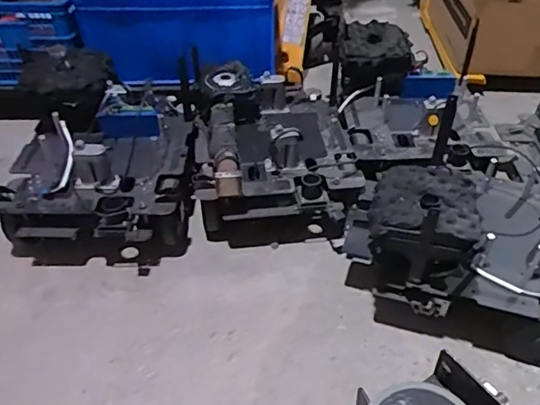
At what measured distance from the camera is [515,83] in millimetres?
1860

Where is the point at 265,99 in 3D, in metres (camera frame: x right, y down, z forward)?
(-0.012, -0.323, 1.600)

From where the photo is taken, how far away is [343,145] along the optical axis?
4.631 feet

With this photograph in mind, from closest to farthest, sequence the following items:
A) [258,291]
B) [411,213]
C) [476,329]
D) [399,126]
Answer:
1. [411,213]
2. [476,329]
3. [258,291]
4. [399,126]

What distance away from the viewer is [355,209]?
1.260 meters

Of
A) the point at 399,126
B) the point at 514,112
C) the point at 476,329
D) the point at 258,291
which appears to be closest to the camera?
the point at 476,329

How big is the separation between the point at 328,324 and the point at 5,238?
0.801 meters

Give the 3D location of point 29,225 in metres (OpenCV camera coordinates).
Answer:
(-0.542, 0.053, 1.195)

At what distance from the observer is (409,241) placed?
97.4 centimetres

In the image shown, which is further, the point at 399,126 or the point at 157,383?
the point at 399,126

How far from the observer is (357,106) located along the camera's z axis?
1566 millimetres

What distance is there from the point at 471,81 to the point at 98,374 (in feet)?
5.239

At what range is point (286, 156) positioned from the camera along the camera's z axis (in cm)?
132.6

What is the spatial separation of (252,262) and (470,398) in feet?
2.438

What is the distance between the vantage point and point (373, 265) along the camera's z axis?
1.252 m

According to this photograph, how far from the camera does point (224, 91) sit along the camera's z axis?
1.398m

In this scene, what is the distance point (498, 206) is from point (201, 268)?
0.744m

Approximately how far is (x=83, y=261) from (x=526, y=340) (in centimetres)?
102.2

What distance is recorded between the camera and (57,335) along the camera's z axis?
3.722 ft

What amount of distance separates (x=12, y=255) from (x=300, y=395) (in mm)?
768

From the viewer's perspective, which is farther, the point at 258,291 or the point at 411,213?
the point at 258,291

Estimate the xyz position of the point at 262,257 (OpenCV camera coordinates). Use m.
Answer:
(-0.018, 0.141, 1.320)

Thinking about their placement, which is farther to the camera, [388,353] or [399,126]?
[399,126]
